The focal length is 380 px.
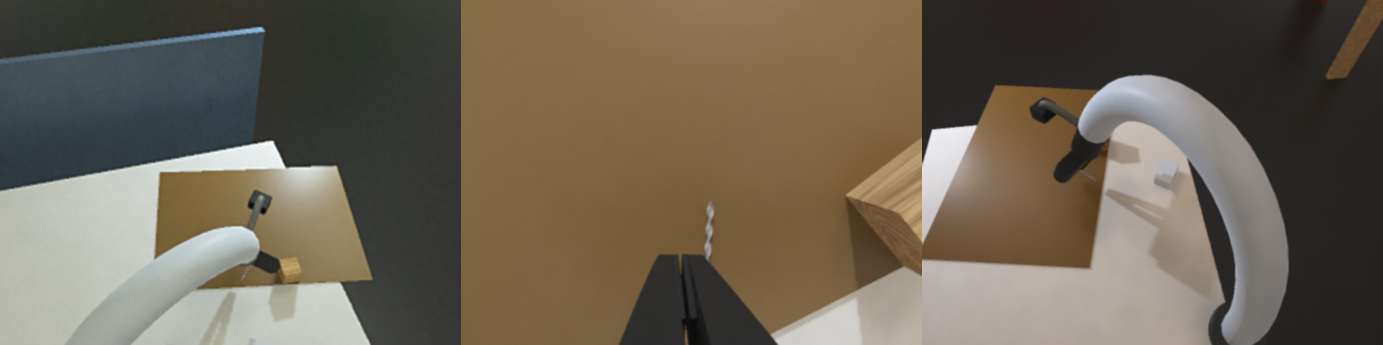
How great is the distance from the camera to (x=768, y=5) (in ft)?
0.49

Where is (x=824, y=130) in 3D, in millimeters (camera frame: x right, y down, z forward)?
(52, -17, 156)

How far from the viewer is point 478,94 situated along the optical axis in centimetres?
14.9

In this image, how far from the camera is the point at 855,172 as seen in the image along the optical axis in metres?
0.16

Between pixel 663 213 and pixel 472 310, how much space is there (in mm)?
93

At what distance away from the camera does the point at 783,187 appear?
0.515 feet

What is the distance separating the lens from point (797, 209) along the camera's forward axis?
0.16 metres

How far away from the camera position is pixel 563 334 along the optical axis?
0.521 ft

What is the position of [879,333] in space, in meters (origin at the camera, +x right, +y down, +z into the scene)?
(0.075, 0.065, 0.166)

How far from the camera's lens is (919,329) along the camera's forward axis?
16.6 centimetres

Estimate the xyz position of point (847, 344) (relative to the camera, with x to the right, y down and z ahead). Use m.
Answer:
(0.063, 0.070, 0.166)

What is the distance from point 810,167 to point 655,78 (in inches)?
2.83

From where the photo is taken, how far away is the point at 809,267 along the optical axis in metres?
0.16

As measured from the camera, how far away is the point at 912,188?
129mm
